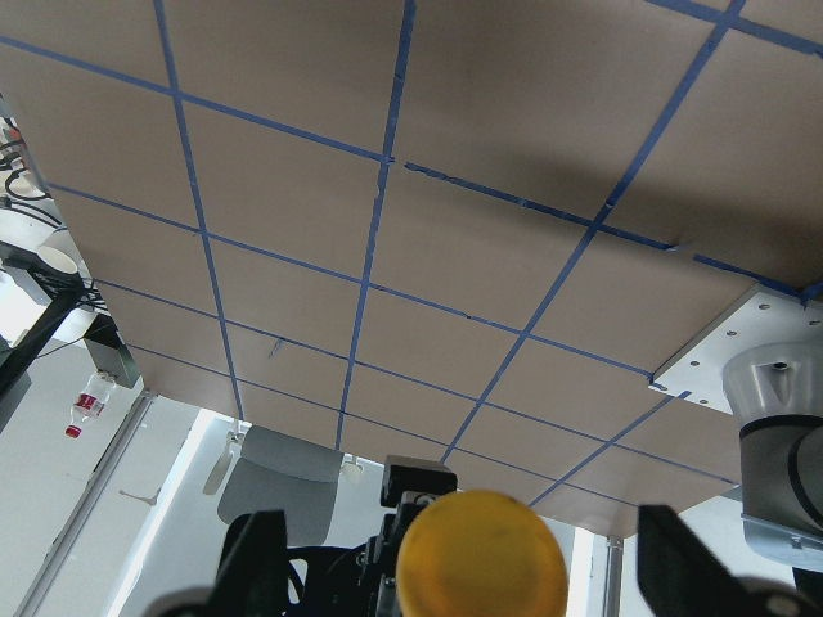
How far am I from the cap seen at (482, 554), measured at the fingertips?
0.4 inches
